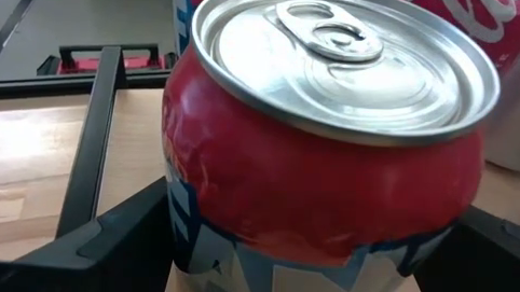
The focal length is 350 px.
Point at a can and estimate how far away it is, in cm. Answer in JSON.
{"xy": [332, 89], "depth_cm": 6.1}
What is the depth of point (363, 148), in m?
0.06
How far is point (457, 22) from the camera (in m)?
0.13
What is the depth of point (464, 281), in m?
0.07
